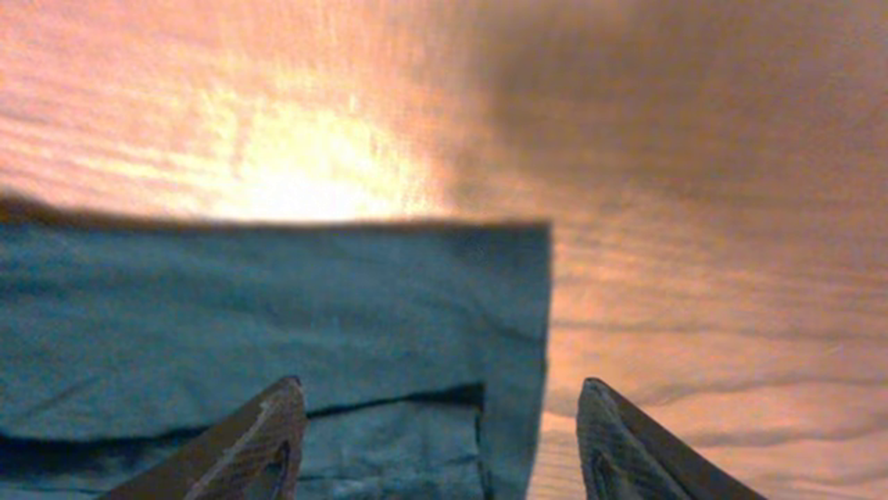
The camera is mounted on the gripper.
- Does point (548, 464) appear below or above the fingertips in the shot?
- Below
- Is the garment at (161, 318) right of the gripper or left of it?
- Left
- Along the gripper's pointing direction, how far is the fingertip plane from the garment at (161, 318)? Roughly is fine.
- 8 cm
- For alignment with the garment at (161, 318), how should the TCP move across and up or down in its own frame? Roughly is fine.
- Left by 11 cm and down by 3 cm
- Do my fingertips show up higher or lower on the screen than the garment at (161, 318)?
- Lower
